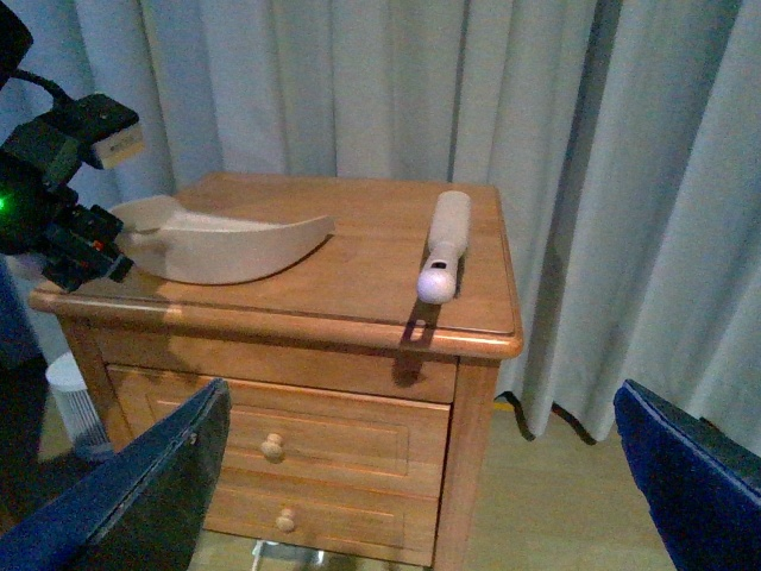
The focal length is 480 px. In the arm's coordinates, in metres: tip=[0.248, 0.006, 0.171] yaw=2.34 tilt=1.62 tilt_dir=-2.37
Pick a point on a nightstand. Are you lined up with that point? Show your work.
Nightstand: pixel (357, 286)
Going straight down, the gripper lands: below the image
Offset right in the image ≈ -0.036 m
Offset up in the image ≈ 0.330 m
Image right, in the arm's axes = (cos(yaw), sin(yaw)) = (cos(2.34), sin(2.34)) = (-0.696, 0.718)
Image up, in the arm's axes = (-sin(yaw), cos(yaw)) = (-0.718, -0.696)
Move = offset right * image right + offset up * image up = -0.036 * (-0.696, 0.718) + 0.330 * (-0.718, -0.696) = (-0.212, -0.256) m
New position = tip + move = (0.248, 0.006) + (-0.212, -0.256) = (0.036, -0.250) m
Length of the move = sqrt((-0.212)^2 + (-0.256)^2) = 0.332 m
Lined up (within 0.02 m)? 0.332 >= 0.02, so no
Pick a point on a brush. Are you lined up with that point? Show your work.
Brush: pixel (446, 244)
Going straight down, the gripper lands: below the image
Offset right in the image ≈ 0.045 m
Offset up in the image ≈ 0.307 m
Image right, in the arm's axes = (cos(yaw), sin(yaw)) = (cos(2.34), sin(2.34)) = (-0.696, 0.718)
Image up, in the arm's axes = (-sin(yaw), cos(yaw)) = (-0.718, -0.696)
Move = offset right * image right + offset up * image up = 0.045 * (-0.696, 0.718) + 0.307 * (-0.718, -0.696) = (-0.252, -0.181) m
New position = tip + move = (0.248, 0.006) + (-0.252, -0.181) = (-0.004, -0.175) m
Length of the move = sqrt((-0.252)^2 + (-0.181)^2) = 0.310 m
Lined up (within 0.02 m)? 0.310 >= 0.02, so no
